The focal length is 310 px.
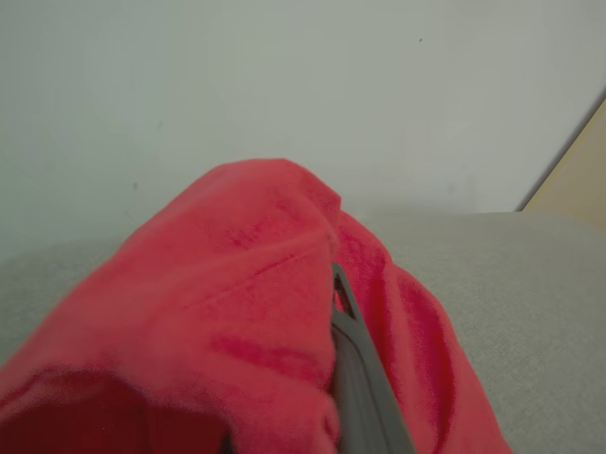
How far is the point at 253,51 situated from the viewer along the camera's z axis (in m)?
0.380

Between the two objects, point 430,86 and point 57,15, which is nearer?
point 57,15

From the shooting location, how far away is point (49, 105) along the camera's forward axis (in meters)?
0.329

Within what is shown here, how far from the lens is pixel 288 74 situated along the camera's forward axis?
16.21 inches

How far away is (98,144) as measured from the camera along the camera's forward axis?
0.368 m

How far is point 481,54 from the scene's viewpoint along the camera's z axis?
517 millimetres

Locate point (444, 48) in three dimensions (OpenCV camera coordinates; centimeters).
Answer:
(21.8, -27.6, 48.2)

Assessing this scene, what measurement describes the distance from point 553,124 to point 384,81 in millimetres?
565

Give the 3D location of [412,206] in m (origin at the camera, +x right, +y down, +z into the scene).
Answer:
(0.243, -0.046, 0.686)

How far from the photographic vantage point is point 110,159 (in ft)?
1.257

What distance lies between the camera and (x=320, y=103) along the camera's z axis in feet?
1.487

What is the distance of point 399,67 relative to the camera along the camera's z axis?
470mm

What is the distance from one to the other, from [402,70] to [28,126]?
47.3 centimetres

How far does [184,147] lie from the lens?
411 mm

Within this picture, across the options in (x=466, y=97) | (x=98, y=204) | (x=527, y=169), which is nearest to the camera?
(x=98, y=204)

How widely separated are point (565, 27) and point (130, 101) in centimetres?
75.3

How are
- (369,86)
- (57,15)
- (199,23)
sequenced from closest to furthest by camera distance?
(57,15)
(199,23)
(369,86)

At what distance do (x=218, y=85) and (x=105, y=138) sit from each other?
14.2cm

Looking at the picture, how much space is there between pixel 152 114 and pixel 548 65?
73.1cm

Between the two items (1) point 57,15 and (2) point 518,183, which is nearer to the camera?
(1) point 57,15

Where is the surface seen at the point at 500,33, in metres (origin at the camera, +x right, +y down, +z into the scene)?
(0.328, -0.323, 0.507)

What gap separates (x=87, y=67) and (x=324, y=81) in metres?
0.270

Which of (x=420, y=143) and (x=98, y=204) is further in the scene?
(x=420, y=143)
